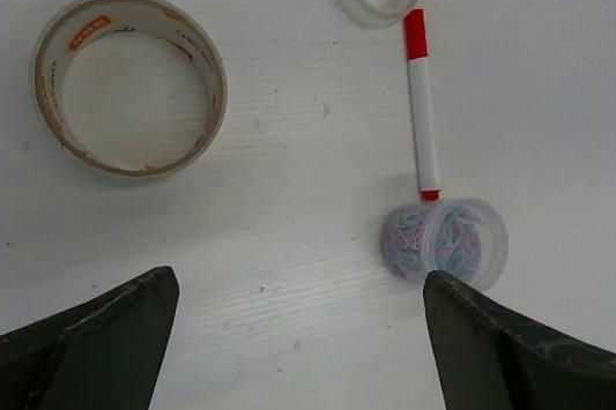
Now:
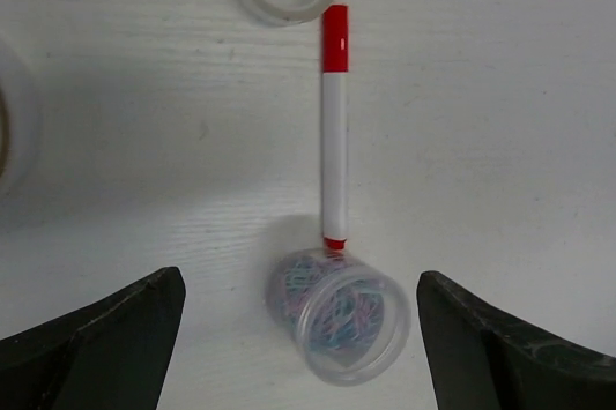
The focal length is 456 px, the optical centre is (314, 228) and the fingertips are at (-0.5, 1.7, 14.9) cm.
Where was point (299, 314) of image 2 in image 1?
[420, 239]
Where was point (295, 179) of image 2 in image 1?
[393, 145]
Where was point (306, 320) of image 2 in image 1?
[426, 242]
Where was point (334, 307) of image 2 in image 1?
[445, 235]
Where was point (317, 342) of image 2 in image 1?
[434, 266]
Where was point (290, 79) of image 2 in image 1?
[385, 67]
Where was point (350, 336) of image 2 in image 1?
[459, 261]
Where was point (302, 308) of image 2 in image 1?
[420, 236]
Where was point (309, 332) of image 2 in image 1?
[429, 253]
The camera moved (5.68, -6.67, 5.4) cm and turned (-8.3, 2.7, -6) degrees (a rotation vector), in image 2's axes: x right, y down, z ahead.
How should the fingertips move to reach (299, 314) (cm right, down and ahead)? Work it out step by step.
Same point in image 1: (420, 239)
Lens distortion: small
With the camera's turn undone = (420, 239) rotated by (8.3, -2.7, 6) degrees = (400, 183)
Disparity in y = 183 - 314 = -131 px
Pixels from centre = 183 - 228 = -45 px
Depth = (focal length · move down - pixels from centre · move ahead) / disparity = (456 · (-6.67) - (-45) · 5.4) / (-131) = (-3041.52 - (-243)) / (-131) = -2798.52 / (-131) = 21.4 cm
Right of the camera = (x - centre x) · depth / focal length = (299 - 314) · 21.4 / 456 = -0.7 cm
Down from the camera = (y - centre y) · depth / focal length = (314 - 228) · 21.4 / 456 = 4.0 cm
From the fingertips = (right, down, depth) - fingertips = (-0.7, 4.0, 21.4) - (-0.5, 1.7, 14.9) = (-0.2, 2.3, 6.5) cm
Between the fingers? no
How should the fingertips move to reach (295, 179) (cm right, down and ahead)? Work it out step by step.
Same point in image 1: (393, 145)
Lens distortion: small
With the camera's turn undone = (393, 145) rotated by (8.3, -2.7, 6) degrees = (385, 83)
Disparity in y = 83 - 179 = -96 px
Pixels from centre = 83 - 228 = -145 px
Depth = (focal length · move down - pixels from centre · move ahead) / disparity = (456 · (-6.67) - (-145) · 5.4) / (-96) = (-3041.52 - (-783)) / (-96) = -2258.52 / (-96) = 23.5 cm
Right of the camera = (x - centre x) · depth / focal length = (295 - 314) · 23.5 / 456 = -1.0 cm
Down from the camera = (y - centre y) · depth / focal length = (179 - 228) · 23.5 / 456 = -2.5 cm
From the fingertips = (right, down, depth) - fingertips = (-1.0, -2.5, 23.5) - (-0.5, 1.7, 14.9) = (-0.5, -4.2, 8.6) cm
Between the fingers? no
